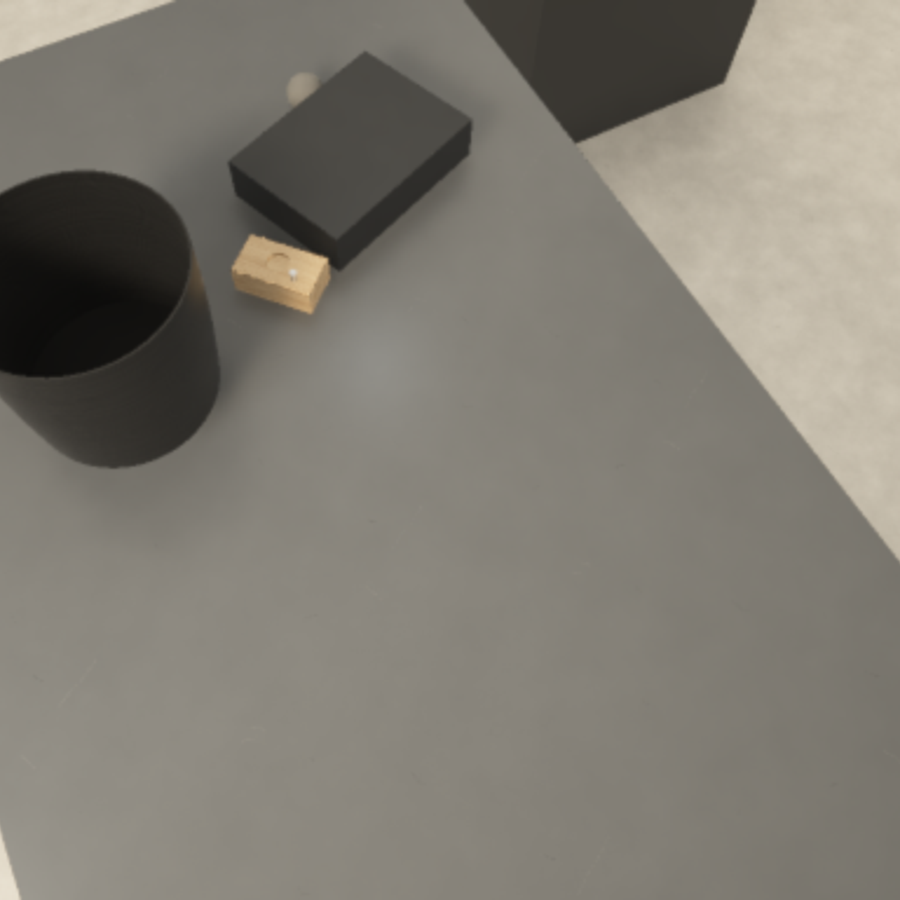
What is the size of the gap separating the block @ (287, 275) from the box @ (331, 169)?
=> 0.01 m
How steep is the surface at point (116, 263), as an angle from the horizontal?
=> 86°
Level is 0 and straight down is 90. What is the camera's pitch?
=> 64°
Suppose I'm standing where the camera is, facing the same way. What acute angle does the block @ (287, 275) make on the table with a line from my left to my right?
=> 20°
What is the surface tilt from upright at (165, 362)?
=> 1°
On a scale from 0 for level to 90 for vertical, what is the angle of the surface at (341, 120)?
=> 0°
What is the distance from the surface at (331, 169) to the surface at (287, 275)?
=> 0.12 m
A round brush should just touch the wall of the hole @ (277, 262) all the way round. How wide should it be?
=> 0.02 m
